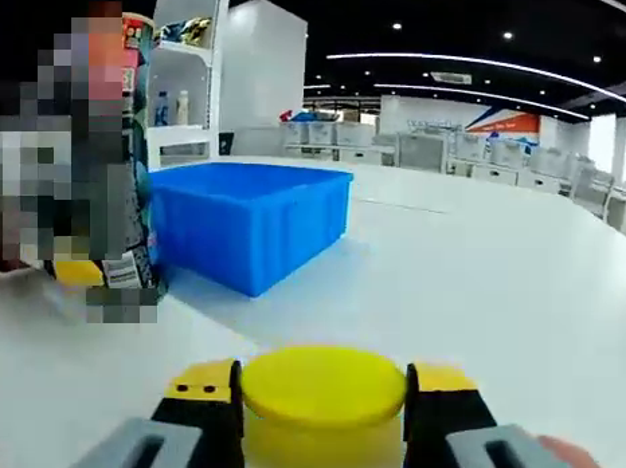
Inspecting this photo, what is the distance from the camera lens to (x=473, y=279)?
0.23 meters

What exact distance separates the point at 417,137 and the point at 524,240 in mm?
2056

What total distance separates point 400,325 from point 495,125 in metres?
6.42

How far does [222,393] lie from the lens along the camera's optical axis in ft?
0.25

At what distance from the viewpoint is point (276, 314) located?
0.19 m

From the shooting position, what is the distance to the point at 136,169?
15.4cm

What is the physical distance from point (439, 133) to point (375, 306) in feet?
7.39

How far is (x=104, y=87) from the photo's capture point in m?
0.12

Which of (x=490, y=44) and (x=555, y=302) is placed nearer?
(x=555, y=302)

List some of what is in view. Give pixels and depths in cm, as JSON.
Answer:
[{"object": "white table", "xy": [529, 307], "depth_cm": 17.7}, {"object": "round yellow lid", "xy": [324, 385], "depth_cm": 9.1}, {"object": "blue box", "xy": [245, 216], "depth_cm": 17.9}]

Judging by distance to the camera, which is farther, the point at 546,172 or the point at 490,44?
the point at 490,44

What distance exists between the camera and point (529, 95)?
4201 millimetres

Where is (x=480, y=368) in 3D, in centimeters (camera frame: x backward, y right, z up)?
(-13.0, 9.5, -7.9)

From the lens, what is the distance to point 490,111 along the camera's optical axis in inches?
186.08

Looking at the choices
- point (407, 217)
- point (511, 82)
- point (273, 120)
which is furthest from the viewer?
point (511, 82)

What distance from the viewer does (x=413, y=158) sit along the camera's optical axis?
7.257 ft

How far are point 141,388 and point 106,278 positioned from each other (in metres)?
0.08

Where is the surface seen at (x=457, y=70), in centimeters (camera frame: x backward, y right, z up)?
(-439.6, 282.5, 326.0)
